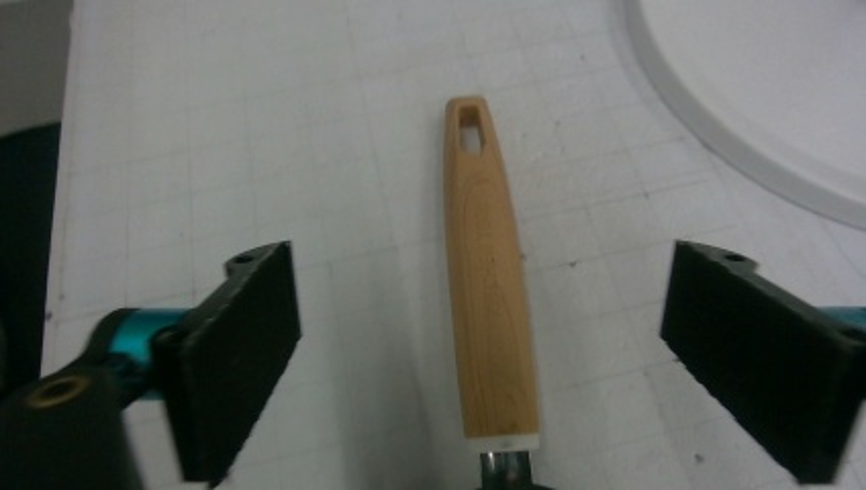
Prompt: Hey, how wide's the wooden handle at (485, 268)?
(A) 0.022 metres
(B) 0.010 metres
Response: A

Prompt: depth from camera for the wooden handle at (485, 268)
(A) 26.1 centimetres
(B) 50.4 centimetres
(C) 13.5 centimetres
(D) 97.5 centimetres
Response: C

